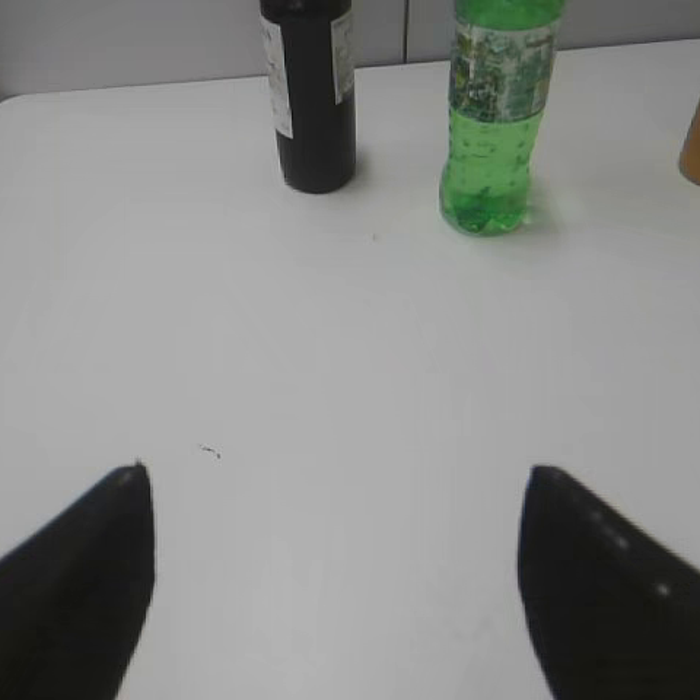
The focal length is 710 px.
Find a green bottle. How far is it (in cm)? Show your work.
Location: (506, 37)
Opposite edges: (449, 111), (539, 119)
Size in pixels = √((539 - 449)² + (119 - 111)²) = 90 px
Physical size ≈ 5.2 cm
Depth = focal length · physical size / size in pixels = 710 · 5.2 / 90 = 41.0 cm
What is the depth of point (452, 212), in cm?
47.8
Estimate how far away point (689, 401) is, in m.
0.385
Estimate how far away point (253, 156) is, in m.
0.546
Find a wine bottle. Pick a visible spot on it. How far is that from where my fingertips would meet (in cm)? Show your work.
Where the fingertips would meet: at (334, 522), depth ≈ 12.0 cm
Wine bottle: at (308, 32), depth ≈ 43.4 cm
Forward = object depth - fingertip depth = 43.4 - 12.0 = 31.4 cm
Right of the fingertips ≈ -1.0 cm
Down from the fingertips ≈ -21.1 cm
Distance = √(forward² + right² + down²) = √(31.4² + (-1.0)² + (-21.1)²) = 37.8 cm
